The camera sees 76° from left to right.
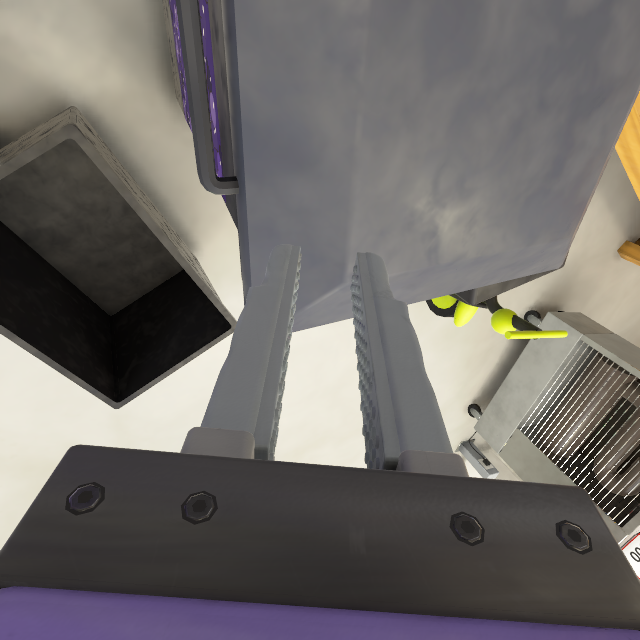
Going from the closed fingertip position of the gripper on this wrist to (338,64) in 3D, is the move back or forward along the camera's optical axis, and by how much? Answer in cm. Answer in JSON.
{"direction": "forward", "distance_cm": 9.7}

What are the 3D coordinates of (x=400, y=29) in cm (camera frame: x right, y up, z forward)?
(5.1, 18.4, 25.9)

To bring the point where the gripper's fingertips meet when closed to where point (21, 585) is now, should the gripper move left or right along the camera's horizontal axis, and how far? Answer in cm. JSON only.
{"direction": "left", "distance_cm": 3.7}

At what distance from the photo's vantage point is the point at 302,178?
0.308 meters

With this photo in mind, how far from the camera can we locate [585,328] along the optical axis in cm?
197.6

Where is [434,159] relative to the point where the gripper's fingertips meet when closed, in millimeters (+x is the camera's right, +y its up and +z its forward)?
(89, 107, 159)

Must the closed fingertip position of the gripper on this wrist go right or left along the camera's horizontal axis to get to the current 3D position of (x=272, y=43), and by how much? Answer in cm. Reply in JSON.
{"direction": "left", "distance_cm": 3.3}

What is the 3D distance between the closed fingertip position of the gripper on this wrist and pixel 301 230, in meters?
0.175

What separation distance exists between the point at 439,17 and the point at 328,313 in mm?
247

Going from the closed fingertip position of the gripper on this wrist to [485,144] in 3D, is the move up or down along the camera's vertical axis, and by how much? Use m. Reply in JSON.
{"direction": "up", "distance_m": 0.124}

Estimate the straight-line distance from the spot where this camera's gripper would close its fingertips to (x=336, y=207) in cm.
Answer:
16.7

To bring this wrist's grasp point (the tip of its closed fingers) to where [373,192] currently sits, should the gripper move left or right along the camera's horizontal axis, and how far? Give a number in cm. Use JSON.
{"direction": "right", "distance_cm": 3.9}

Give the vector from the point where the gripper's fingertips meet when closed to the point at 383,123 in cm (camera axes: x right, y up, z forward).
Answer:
(4.2, 11.8, 12.3)

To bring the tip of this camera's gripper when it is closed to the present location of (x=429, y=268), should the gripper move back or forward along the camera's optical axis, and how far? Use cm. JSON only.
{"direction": "forward", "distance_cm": 22.9}

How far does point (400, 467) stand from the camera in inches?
3.04

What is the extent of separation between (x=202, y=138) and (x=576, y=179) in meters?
0.364

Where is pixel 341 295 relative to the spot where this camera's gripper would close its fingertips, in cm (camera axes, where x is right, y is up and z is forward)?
(1.7, 0.1, 21.2)

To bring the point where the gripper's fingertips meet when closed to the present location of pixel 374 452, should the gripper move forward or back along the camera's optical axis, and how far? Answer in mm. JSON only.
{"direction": "back", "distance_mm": 79}

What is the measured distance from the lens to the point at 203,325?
3.202ft
